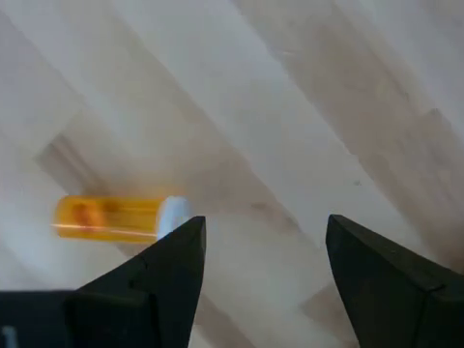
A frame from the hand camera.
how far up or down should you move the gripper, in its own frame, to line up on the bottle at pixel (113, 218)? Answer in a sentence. In the tool frame, the vertical correction needed to align with the bottle at pixel (113, 218) is 2.1cm down.
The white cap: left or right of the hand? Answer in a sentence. For alignment with the white cap, the direction of travel is left.
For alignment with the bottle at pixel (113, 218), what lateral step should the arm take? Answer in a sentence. Taken left-right from the claw, the bottle at pixel (113, 218) is located 7.5cm left.
